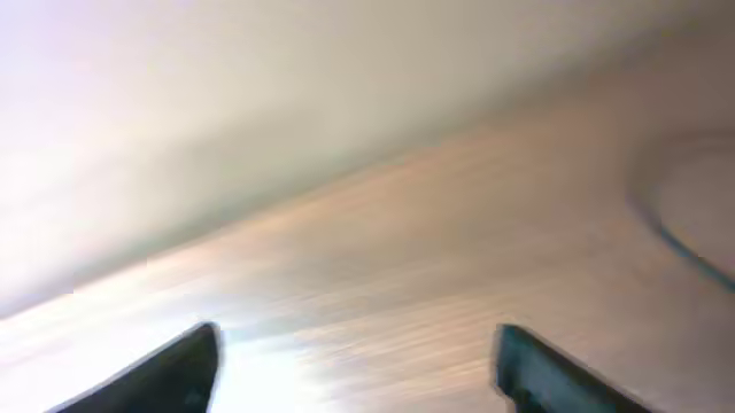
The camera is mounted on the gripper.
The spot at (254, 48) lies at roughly 233 millimeters from the camera.
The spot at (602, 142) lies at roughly 286 millimeters from the camera.
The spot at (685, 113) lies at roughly 278 millimeters from the camera.
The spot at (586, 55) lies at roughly 305 millimeters from the camera.
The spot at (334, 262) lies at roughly 307 millimeters from the camera.
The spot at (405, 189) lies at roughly 319 millimeters from the camera.
